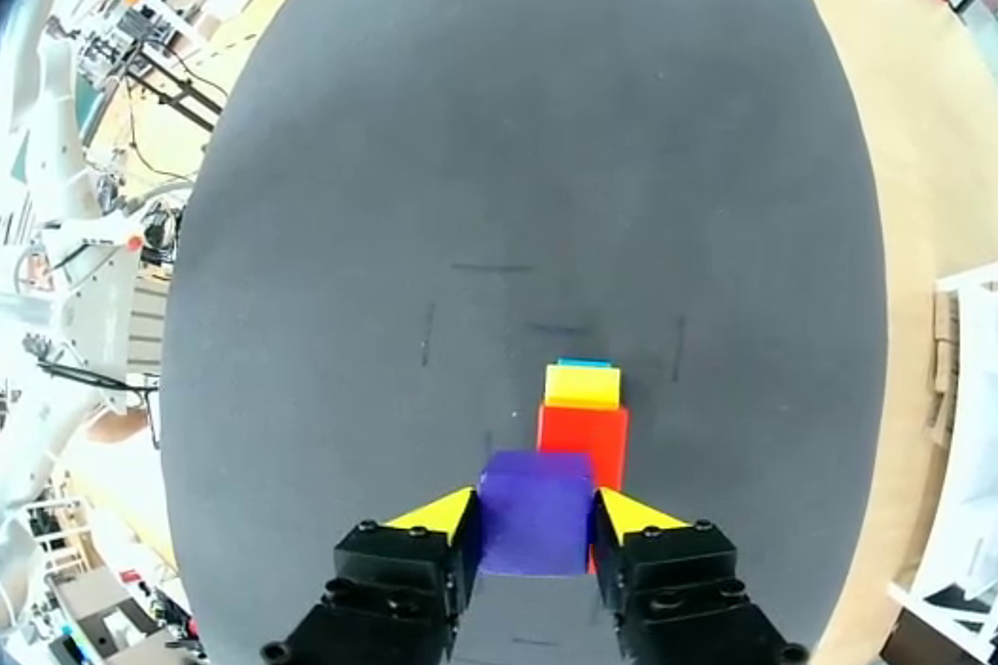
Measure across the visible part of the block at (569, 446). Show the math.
True size ≈ 3.0 cm
Edges: (536, 446), (625, 448)
Size in pixels = sqrt((625 - 536)^2 + (448 - 446)^2) = 89 px
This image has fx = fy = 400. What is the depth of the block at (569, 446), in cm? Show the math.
Distance from the camera = focal length * true size / size in pixels = 400 * 3.0 / 89 = 13.5 cm
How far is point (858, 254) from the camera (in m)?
0.239
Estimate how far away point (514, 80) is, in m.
0.264
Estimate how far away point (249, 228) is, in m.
0.274
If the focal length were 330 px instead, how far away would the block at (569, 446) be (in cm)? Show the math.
Distance from the camera = focal length * true size / size in pixels = 330 * 3.0 / 89 = 11.1 cm
